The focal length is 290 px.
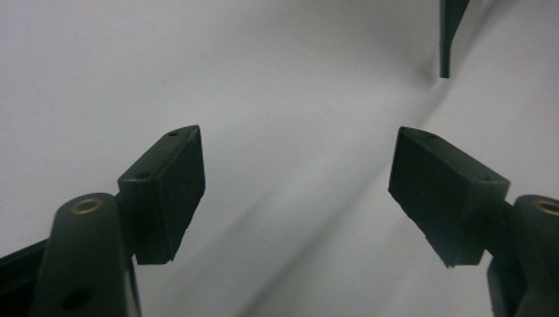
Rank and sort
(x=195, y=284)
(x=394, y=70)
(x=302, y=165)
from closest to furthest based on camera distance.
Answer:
(x=195, y=284) < (x=302, y=165) < (x=394, y=70)

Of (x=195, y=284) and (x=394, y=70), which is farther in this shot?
(x=394, y=70)

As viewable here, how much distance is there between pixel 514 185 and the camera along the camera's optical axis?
0.501ft

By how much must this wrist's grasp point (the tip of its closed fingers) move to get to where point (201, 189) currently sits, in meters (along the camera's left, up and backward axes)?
(0.032, -0.016, 0.006)

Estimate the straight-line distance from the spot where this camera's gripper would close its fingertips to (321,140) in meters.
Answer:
0.05

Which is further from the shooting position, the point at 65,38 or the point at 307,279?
the point at 65,38

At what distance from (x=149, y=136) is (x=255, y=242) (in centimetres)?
7.7

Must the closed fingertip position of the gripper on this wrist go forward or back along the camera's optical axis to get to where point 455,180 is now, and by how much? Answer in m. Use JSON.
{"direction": "back", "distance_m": 0.036}

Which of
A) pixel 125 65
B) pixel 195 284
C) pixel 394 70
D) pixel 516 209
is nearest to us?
pixel 516 209

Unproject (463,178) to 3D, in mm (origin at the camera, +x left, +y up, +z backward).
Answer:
(-45, -5, -70)

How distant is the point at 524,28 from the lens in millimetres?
239

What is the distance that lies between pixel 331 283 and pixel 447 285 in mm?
50

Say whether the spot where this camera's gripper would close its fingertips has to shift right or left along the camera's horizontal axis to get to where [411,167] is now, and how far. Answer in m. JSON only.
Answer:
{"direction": "right", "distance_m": 0.036}

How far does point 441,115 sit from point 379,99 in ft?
0.13

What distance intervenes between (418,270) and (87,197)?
0.415ft

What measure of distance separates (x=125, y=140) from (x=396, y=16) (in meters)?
0.22

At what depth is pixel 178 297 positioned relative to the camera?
10.8 cm

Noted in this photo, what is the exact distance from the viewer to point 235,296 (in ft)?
0.36

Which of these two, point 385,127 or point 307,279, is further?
point 385,127

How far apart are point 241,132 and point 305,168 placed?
39mm

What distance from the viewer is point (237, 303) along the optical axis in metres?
0.11

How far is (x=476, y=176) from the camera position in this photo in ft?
0.23

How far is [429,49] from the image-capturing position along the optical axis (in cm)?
21.0

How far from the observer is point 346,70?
7.42 inches

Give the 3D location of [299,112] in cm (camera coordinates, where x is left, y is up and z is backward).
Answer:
(-1.2, 2.6, -16.5)

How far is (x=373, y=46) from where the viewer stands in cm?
20.5

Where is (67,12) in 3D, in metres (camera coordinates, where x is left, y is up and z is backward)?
(0.144, 0.099, -0.193)
